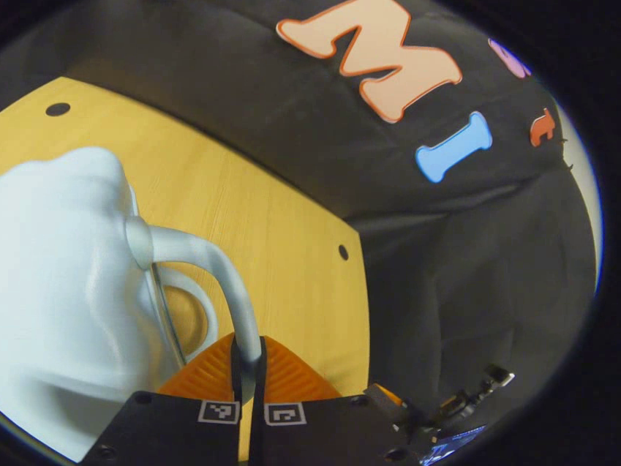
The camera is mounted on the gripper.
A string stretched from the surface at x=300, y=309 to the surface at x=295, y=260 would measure 0.122 metres.
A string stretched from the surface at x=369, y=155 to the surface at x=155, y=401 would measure 0.597 metres.
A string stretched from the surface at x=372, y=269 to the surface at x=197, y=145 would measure 0.759 metres.
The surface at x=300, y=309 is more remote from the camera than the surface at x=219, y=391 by 0.389 metres.
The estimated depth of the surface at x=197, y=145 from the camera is 0.431 metres.
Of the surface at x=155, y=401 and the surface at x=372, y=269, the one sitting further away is the surface at x=372, y=269.
